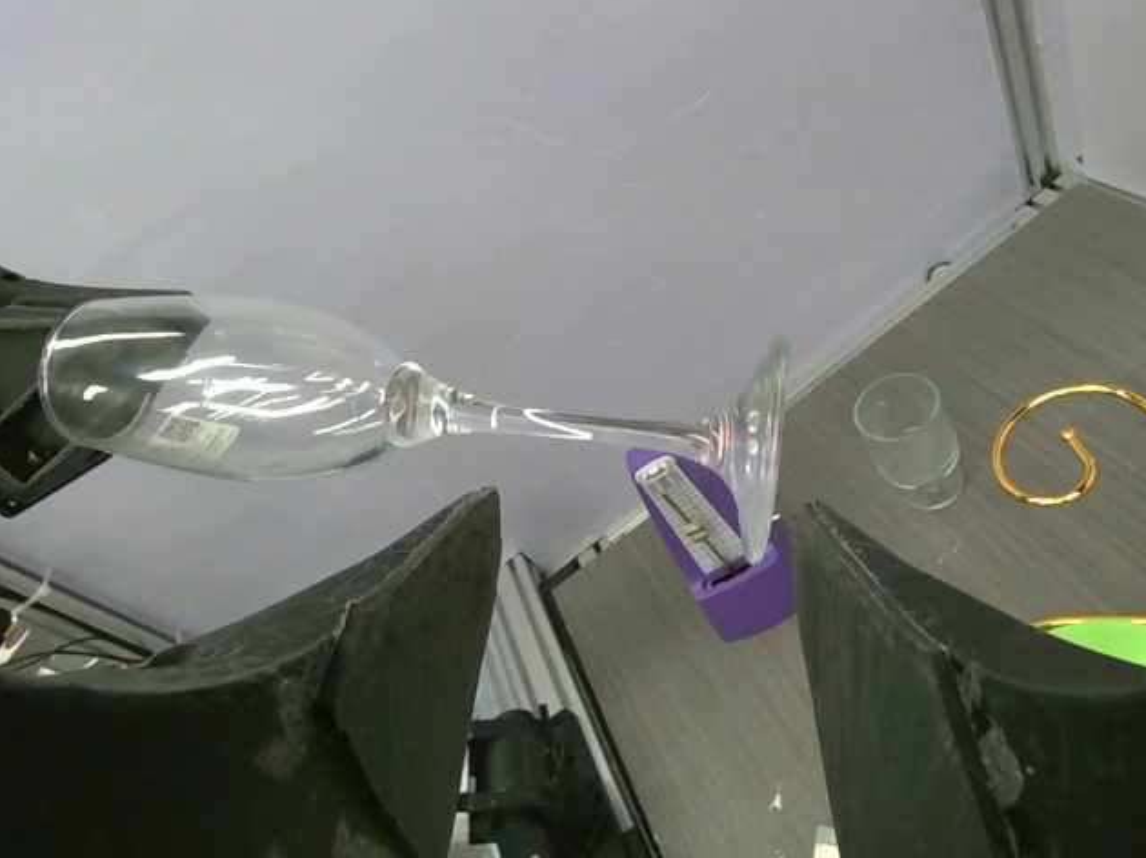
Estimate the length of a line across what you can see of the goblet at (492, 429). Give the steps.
True span ≈ 21.4 cm
Opposite edges: (40, 395), (777, 451)
Apparent span = √((777 − 40)² + (451 − 395)²) = 739 px
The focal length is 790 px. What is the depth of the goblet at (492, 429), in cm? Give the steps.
Depth = focal length × true span / apparent span = 790 × 21.4 / 739 = 22.9 cm
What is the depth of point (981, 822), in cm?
6.5
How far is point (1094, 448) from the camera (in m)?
0.64
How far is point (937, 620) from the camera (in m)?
0.09
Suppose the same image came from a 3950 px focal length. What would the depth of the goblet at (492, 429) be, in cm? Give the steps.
Depth = focal length × true span / apparent span = 3950 × 21.4 / 739 = 114.4 cm
